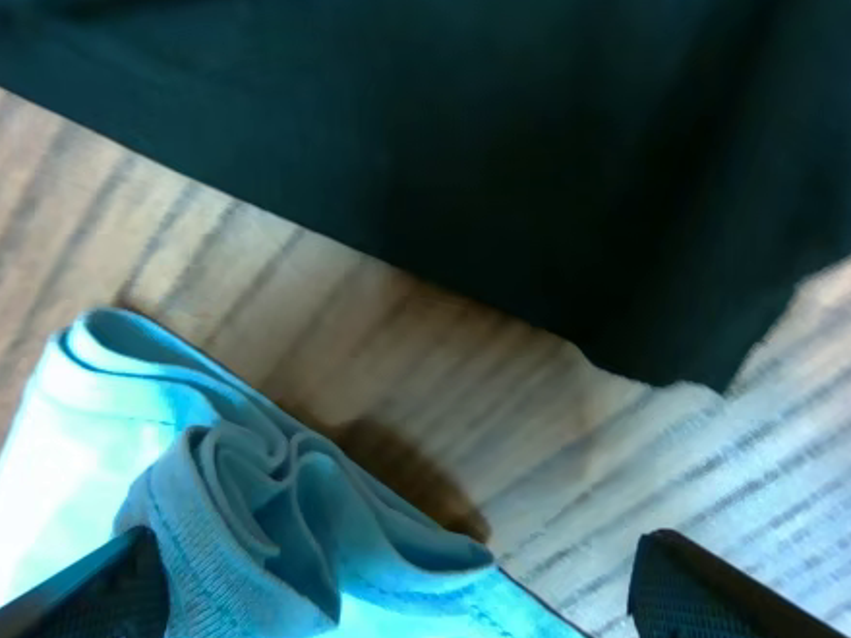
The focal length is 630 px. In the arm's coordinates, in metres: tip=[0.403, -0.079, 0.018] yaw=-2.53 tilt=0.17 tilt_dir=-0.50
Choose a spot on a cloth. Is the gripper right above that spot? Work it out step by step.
Cloth: pixel (331, 588)
Where the gripper would land: (407, 501)
Offset right in the image ≈ -0.011 m
Offset up in the image ≈ -0.007 m
Image right, in the arm's axes = (cos(yaw), sin(yaw)) = (cos(-2.53), sin(-2.53)) = (-0.819, -0.574)
Image up, in the arm's axes = (-sin(yaw), cos(yaw)) = (0.574, -0.819)
Move = offset right × image right + offset up × image up = -0.011 × (-0.819, -0.574) + (-0.007) × (0.574, -0.819) = (0.005, 0.012) m
New position = tip + move = (0.403, -0.079) + (0.005, 0.012) = (0.408, -0.067) m
Distance to move = √(0.005² + 0.012²) = 0.013 m
Lined up (within 0.02 m)? 0.013 < 0.02, so yes
